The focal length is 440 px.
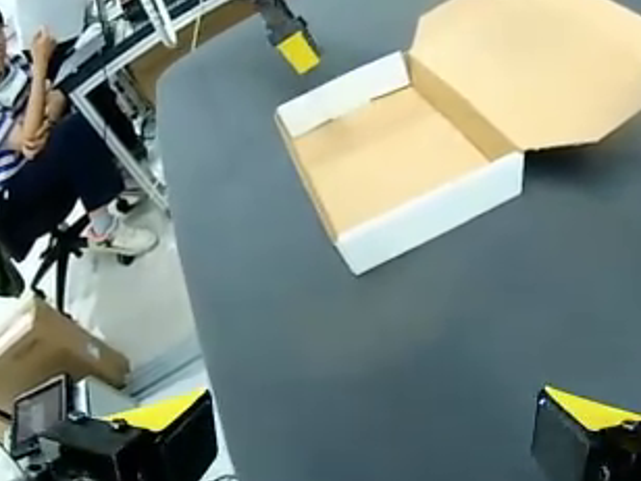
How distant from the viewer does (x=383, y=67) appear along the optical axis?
0.425 m

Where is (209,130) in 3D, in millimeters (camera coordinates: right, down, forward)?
(-143, -138, 530)

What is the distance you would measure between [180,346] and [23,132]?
3.093 ft

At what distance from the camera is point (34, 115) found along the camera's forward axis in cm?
125.2

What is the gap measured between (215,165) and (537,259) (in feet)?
1.137

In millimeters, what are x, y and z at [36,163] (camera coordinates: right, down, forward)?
(-1056, -280, 1351)

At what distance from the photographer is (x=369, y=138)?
40.2 centimetres

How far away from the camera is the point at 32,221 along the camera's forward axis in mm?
1438

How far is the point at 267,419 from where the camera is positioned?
10.62 inches

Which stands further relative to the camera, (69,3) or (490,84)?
(69,3)

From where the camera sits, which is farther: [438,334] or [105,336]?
[105,336]

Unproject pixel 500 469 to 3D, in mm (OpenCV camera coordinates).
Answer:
(93, 124, 198)

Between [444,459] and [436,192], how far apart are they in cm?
17.0

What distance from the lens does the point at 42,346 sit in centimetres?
104.2

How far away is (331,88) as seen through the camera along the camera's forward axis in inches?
16.92

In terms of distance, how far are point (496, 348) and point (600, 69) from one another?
9.08 inches

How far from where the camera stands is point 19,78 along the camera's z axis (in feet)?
4.054

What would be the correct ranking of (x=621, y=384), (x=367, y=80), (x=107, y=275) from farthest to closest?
(x=107, y=275) → (x=367, y=80) → (x=621, y=384)

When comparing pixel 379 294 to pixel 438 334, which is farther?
pixel 379 294

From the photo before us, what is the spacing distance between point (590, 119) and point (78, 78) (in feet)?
4.789

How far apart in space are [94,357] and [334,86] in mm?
1185

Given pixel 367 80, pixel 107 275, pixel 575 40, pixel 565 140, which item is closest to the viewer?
pixel 565 140

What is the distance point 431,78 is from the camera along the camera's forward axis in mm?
377
